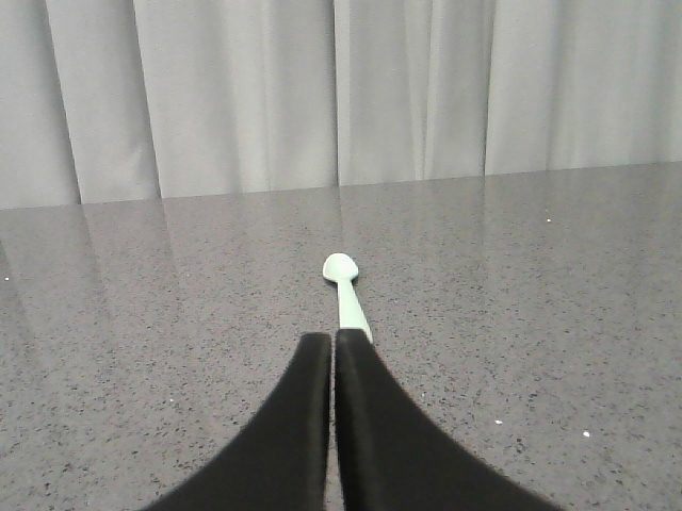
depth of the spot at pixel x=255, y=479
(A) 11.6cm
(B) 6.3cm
(B) 6.3cm
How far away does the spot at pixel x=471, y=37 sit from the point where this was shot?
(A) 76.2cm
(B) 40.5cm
(A) 76.2cm
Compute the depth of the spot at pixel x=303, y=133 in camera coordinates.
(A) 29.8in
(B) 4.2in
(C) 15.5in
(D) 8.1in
(A) 29.8in
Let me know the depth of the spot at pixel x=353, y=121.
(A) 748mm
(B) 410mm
(A) 748mm
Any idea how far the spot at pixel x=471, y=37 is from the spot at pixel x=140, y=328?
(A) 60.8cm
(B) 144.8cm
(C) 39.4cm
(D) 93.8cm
(A) 60.8cm
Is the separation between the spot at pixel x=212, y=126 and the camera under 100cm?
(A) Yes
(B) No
(A) Yes
